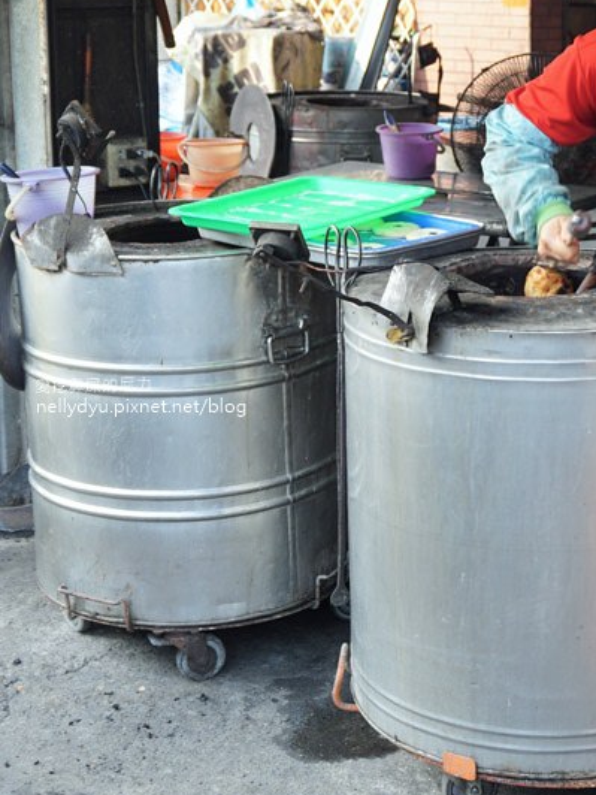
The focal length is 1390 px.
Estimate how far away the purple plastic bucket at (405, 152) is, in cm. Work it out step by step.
Edge pixels: (376, 132), (441, 132)
True size ≈ 20.6 cm
Apparent size = 441 - 376 = 65 px
Depth = focal length · true size / apparent size = 1390 · 20.6 / 65 = 440.5 cm
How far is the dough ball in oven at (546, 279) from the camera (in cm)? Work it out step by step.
Edge pixels: (524, 283), (569, 283)
True size ≈ 10.3 cm
Apparent size = 569 - 524 = 45 px
Depth = focal length · true size / apparent size = 1390 · 10.3 / 45 = 318.2 cm
